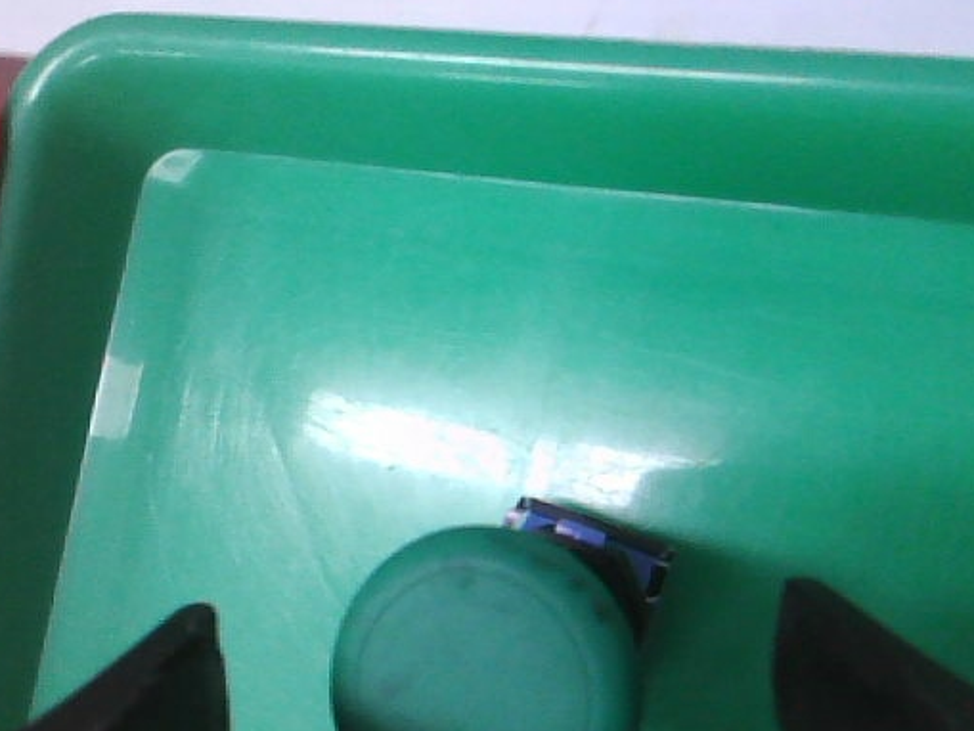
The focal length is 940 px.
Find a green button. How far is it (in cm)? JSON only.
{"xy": [485, 653], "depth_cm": 11.0}
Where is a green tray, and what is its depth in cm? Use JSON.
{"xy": [766, 309], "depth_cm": 18.5}
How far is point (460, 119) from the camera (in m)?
0.188
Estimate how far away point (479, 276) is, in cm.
20.0
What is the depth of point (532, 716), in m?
0.108
